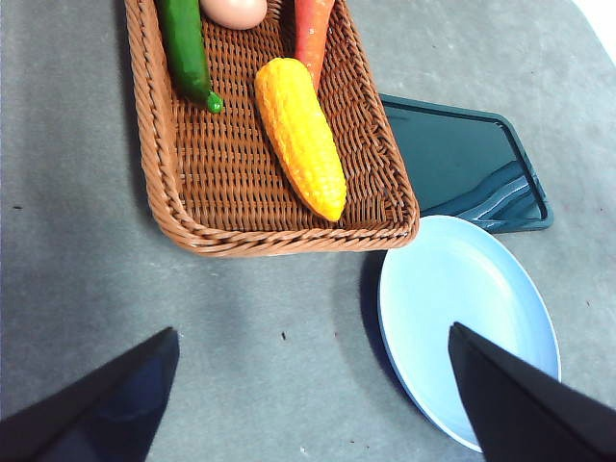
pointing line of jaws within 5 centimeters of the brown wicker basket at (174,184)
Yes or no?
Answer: no
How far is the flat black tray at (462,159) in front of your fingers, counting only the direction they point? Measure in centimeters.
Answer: 39.9 centimeters
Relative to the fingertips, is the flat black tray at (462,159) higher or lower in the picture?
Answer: higher
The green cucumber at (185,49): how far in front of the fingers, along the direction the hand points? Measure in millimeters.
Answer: 250 millimeters
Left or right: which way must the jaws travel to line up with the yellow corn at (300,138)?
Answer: left
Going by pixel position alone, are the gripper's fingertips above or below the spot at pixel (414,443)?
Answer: above
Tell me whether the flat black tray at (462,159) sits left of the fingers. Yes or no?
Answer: no
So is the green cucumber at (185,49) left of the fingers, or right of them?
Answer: left
